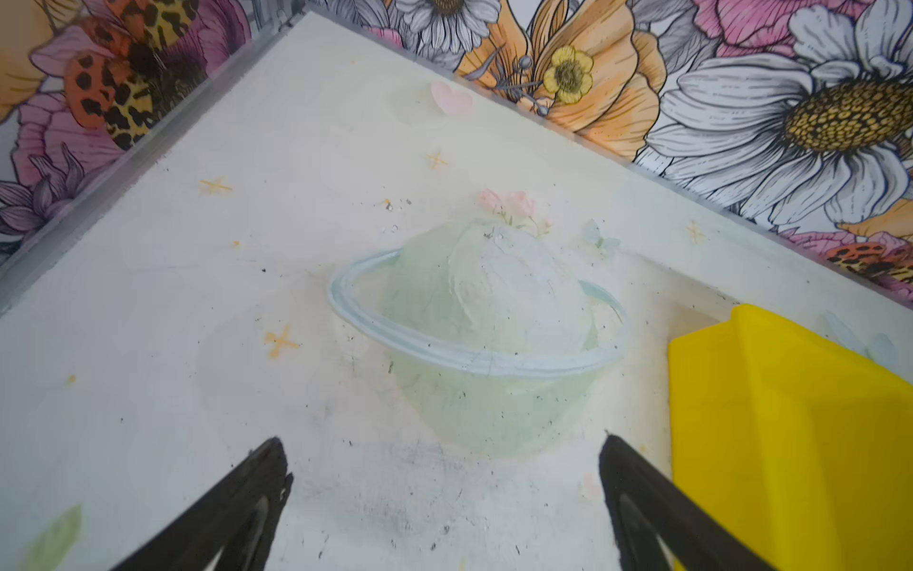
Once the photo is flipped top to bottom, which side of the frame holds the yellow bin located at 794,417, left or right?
Right.
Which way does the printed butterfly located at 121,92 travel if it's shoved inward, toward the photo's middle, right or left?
Right.
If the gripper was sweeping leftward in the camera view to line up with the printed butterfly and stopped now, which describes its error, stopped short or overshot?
Stopped short.
